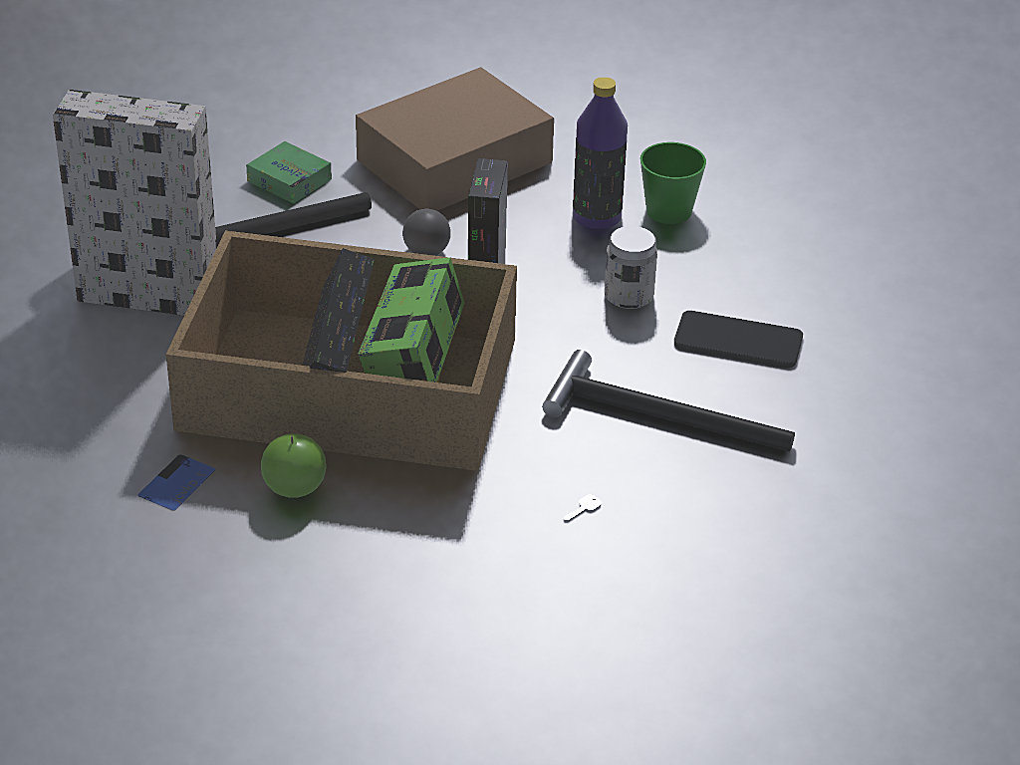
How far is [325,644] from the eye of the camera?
7.789ft

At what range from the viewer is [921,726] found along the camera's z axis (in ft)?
7.547

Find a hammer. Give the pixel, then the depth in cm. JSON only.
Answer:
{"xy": [655, 406], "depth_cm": 267.0}

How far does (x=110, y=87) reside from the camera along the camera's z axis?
10.691 feet

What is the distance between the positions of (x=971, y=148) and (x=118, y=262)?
1.262m

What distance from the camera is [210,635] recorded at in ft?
7.815

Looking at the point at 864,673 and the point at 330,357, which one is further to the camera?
the point at 330,357

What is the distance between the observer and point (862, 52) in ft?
11.108

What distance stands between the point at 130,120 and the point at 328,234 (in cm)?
40.4

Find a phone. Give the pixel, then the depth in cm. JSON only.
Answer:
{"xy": [738, 339], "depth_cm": 279.9}

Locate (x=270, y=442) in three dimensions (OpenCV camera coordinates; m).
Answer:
(-0.292, 0.073, 2.632)

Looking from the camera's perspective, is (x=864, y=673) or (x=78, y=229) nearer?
(x=864, y=673)

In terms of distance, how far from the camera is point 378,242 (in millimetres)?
2963

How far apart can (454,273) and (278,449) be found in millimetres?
353

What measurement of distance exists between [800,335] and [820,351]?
1.34 inches

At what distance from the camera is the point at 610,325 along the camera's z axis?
283.0 cm

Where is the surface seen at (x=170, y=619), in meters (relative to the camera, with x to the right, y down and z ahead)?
(-0.377, 0.263, 2.400)

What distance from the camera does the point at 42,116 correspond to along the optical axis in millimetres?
3192

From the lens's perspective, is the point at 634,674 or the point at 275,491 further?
the point at 275,491
